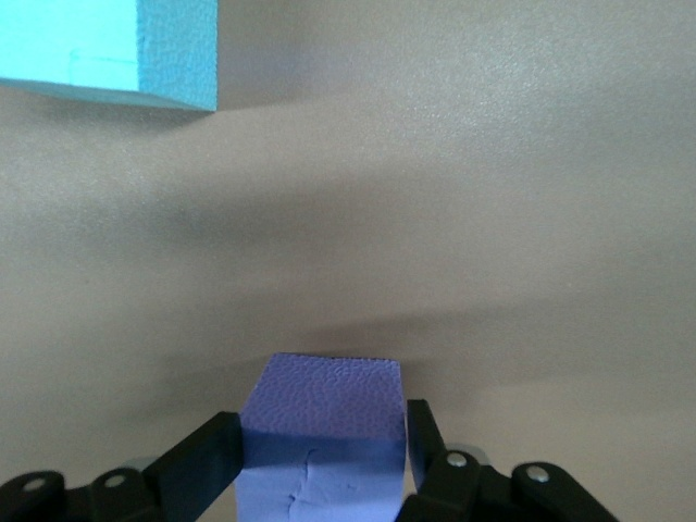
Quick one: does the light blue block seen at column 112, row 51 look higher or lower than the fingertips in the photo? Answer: Higher
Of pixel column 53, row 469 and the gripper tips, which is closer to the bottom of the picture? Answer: Pixel column 53, row 469
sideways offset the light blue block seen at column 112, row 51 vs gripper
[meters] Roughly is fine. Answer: Left by 0.05 meters
